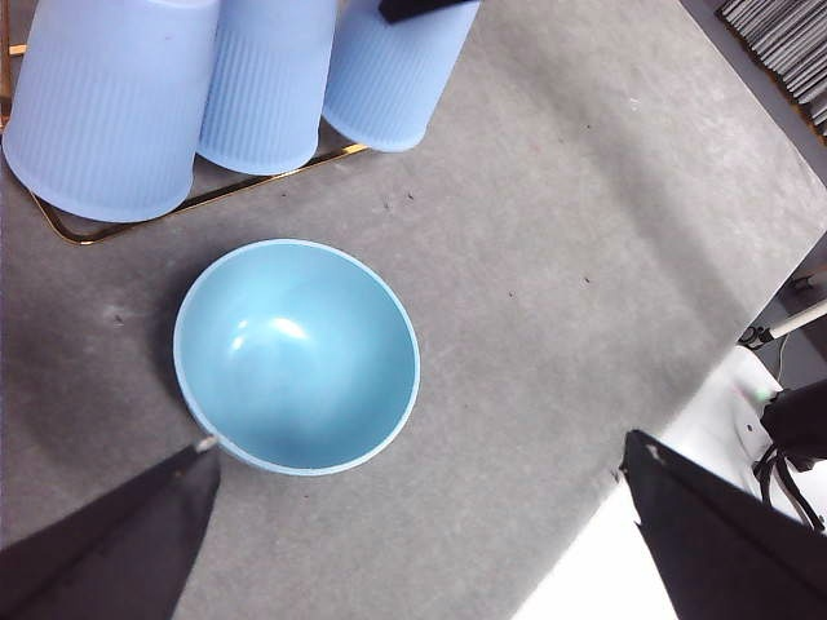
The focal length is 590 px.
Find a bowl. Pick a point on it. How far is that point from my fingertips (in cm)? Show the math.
Where the fingertips would meet: at (427, 451), depth ≈ 12.3 cm
Bowl: at (297, 354), depth ≈ 32.9 cm
Forward = object depth − fingertip depth = 32.9 − 12.3 = 20.6 cm
Right of the fingertips ≈ -7.1 cm
Down from the fingertips ≈ -0.5 cm
Distance = √(forward² + right² + down²) = √(20.6² + (-7.1)² + (-0.5)²) = 21.8 cm
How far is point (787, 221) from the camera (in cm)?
69.9
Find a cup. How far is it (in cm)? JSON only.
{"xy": [105, 125], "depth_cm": 24.2}
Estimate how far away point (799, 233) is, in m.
0.700
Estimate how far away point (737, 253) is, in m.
0.615
